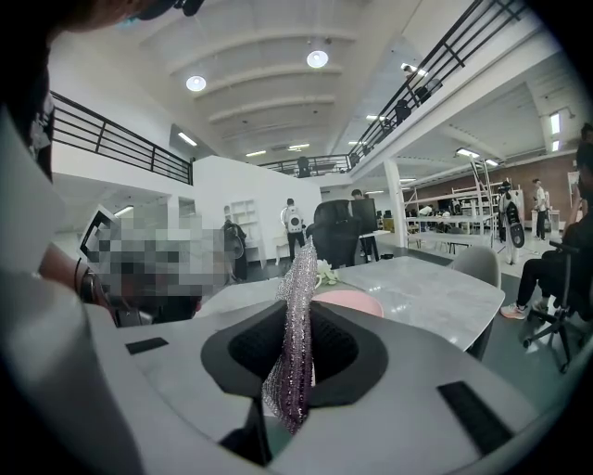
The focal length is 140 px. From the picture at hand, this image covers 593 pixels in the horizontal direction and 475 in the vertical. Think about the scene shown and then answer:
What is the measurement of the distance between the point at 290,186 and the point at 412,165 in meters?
3.761

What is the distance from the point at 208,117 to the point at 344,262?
6.168 metres

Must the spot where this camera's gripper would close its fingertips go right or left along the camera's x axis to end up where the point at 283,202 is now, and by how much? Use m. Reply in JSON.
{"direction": "left", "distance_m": 0.413}

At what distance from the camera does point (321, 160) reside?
524.3 cm

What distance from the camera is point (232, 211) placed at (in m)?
3.848

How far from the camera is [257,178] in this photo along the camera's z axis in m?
3.879

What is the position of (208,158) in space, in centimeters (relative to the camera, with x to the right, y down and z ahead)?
(-282.8, -237.2, 375.0)

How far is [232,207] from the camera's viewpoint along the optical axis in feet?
12.611

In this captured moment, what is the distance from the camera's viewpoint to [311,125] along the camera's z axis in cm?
464.9

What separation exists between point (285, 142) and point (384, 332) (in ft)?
20.795

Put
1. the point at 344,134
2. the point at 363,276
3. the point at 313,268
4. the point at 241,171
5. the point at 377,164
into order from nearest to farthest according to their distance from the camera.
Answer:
the point at 313,268 < the point at 363,276 < the point at 377,164 < the point at 241,171 < the point at 344,134

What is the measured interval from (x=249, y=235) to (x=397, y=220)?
12.940 feet

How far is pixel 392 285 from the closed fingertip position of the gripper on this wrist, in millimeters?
592

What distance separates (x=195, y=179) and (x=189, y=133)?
5.238ft

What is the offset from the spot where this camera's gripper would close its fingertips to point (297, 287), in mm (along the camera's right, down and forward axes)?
(7, -10, 1)

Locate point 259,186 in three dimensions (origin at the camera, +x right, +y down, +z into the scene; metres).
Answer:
(-1.093, -1.320, 3.888)

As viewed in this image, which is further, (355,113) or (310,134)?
(310,134)

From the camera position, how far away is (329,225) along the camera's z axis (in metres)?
1.036

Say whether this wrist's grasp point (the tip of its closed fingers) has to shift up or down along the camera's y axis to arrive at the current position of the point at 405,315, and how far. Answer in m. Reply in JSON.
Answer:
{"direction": "down", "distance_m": 0.195}

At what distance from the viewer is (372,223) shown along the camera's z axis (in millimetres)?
1847

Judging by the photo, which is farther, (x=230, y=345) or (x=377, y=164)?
(x=377, y=164)

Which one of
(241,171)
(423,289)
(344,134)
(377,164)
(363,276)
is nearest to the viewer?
(423,289)

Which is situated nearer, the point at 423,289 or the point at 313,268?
the point at 313,268

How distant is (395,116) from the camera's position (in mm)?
2452

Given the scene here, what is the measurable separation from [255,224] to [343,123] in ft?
14.894

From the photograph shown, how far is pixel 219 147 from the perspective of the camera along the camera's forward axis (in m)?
4.582

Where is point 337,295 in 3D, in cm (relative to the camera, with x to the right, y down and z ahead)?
(15.3, 24.0, 50.3)
